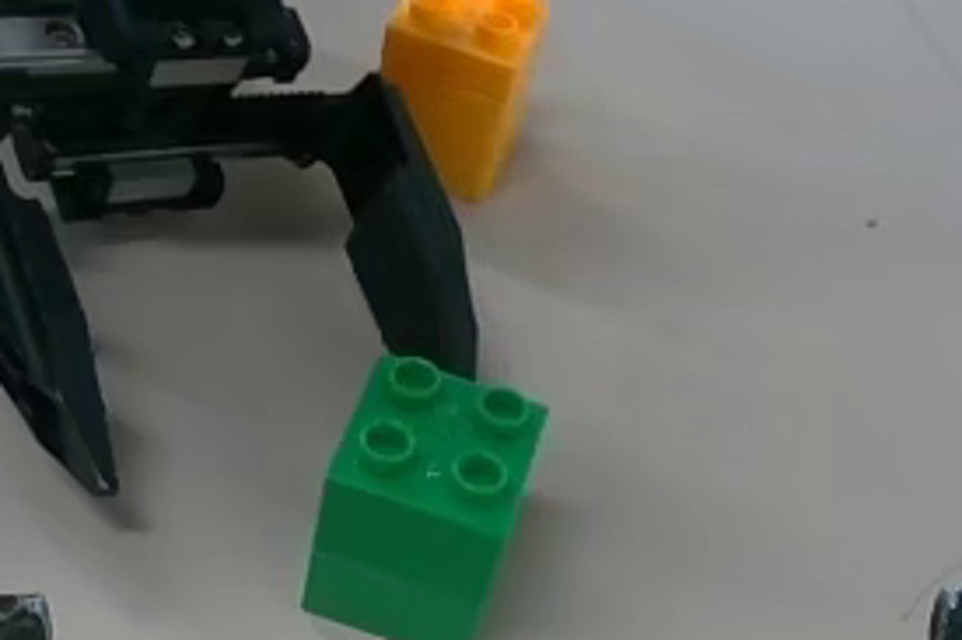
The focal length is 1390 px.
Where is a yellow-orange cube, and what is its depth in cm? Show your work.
Position in the image: (467, 64)
Opposite edges: (384, 54), (527, 101)
Span in the image = sqrt((527 - 384)^2 + (101 - 54)^2) = 151 px
True span ≈ 3.2 cm
Depth = focal length * true span / span in the image = 1390 * 3.2 / 151 = 29.5 cm
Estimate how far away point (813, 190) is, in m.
0.33
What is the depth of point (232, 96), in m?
0.26
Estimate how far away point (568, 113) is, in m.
0.34
